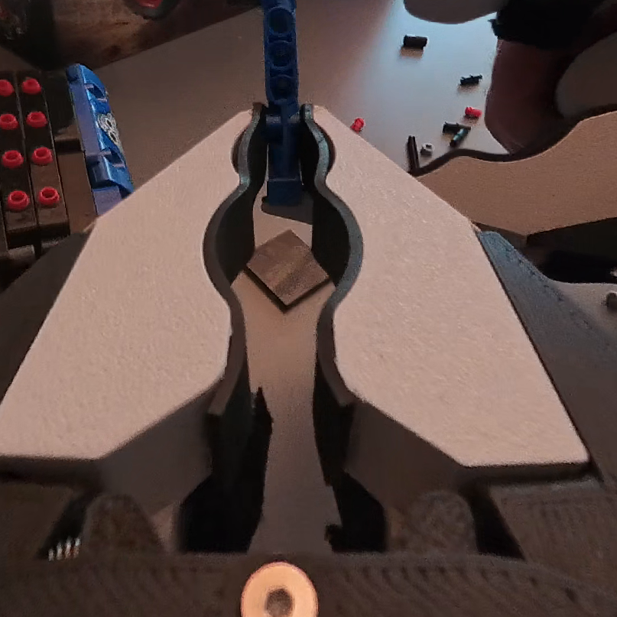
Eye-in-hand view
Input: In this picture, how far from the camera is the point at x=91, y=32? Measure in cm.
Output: About 31.7 cm from the camera.
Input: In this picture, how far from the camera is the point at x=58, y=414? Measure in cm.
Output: About 7.1 cm from the camera.
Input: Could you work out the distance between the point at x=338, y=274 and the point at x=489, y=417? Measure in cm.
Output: Roughly 4.1 cm in a straight line.
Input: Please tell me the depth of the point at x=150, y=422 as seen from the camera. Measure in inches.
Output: Maybe 2.8 in.
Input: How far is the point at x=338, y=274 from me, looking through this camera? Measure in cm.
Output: 10.6 cm.
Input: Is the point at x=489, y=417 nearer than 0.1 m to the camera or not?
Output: Yes.
